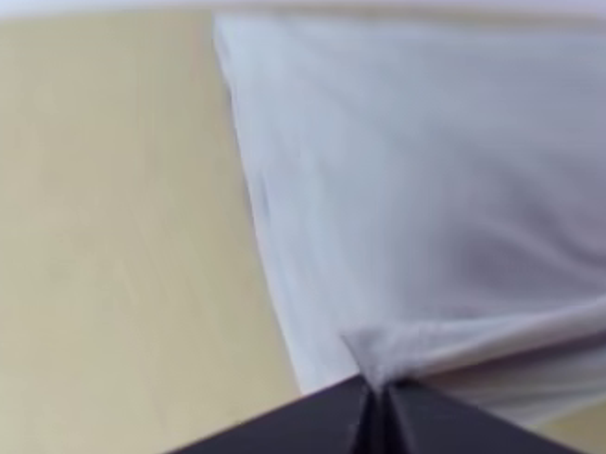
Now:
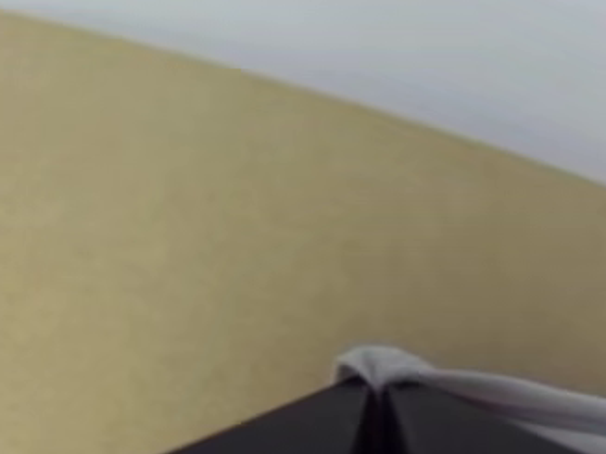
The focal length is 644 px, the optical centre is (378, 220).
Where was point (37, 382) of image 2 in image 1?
[87, 376]
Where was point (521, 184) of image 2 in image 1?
[480, 40]
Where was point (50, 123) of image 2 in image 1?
[23, 127]
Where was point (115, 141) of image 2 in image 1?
[86, 124]
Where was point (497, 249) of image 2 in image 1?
[466, 117]
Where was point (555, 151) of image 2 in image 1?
out of view
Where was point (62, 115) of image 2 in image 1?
[31, 116]
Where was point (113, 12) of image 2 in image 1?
out of view
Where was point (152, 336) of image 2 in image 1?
[170, 302]
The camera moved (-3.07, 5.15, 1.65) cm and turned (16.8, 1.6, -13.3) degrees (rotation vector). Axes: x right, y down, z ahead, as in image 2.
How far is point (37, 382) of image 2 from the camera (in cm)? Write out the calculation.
Same point in image 1: (87, 376)
Lens distortion: too large to triangulate
Estimated depth ~ 23.5 cm
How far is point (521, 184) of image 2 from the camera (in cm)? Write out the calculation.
Same point in image 1: (480, 40)
Lens distortion: too large to triangulate
Estimated depth ~ 48.2 cm
